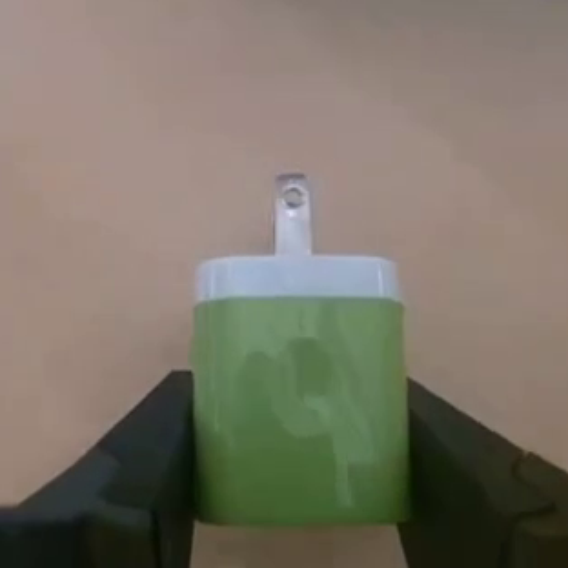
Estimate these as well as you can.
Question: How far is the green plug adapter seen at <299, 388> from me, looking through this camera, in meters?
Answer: About 0.084m.

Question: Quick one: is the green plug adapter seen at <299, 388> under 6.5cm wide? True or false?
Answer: True.

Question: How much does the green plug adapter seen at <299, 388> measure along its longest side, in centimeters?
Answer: About 5.7cm, I think.

